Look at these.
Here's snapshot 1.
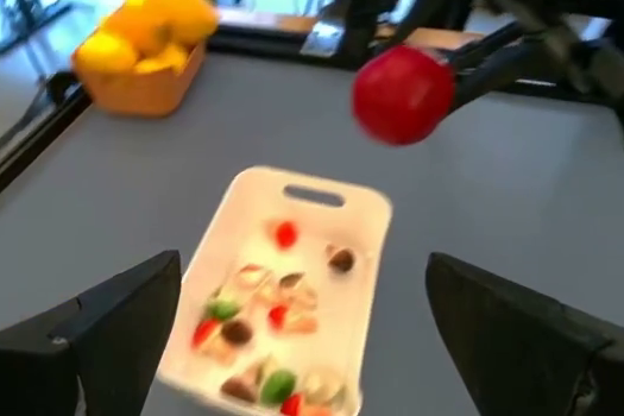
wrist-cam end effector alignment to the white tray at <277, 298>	Left by 0.003 metres and down by 0.139 metres
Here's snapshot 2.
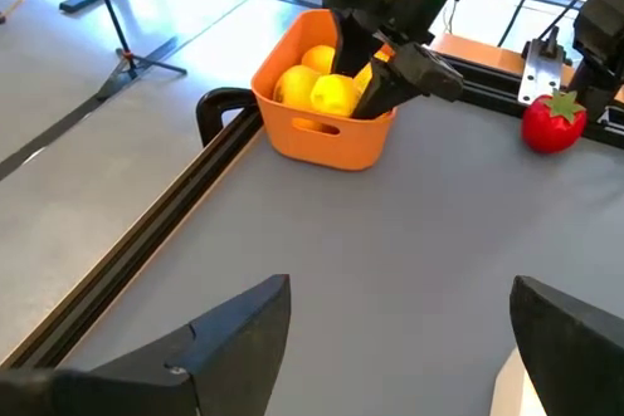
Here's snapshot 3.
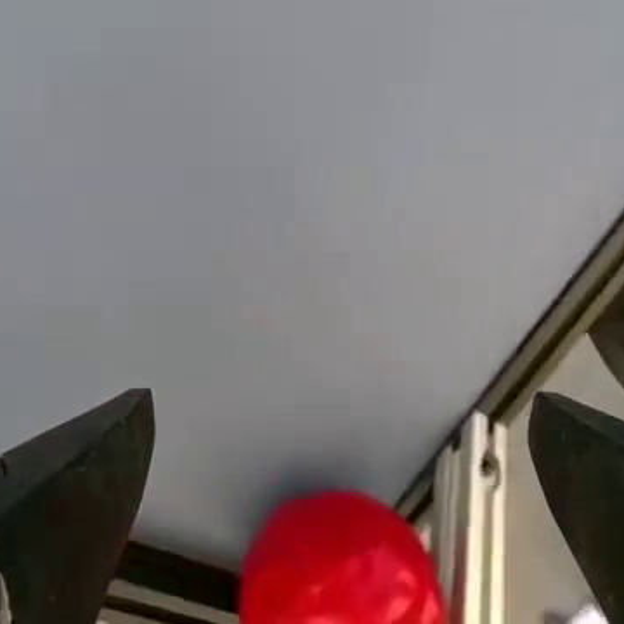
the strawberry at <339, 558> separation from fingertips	0.091 metres
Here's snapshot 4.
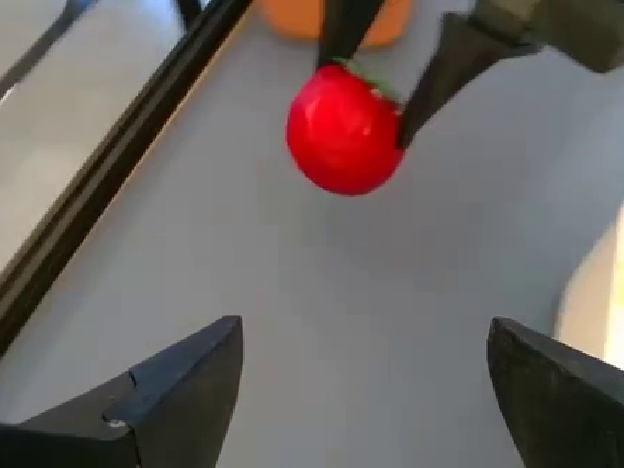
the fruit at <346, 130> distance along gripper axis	0.135 metres
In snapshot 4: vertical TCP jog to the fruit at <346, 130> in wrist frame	Up by 0.038 metres
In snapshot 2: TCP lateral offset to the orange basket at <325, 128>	Left by 0.051 metres
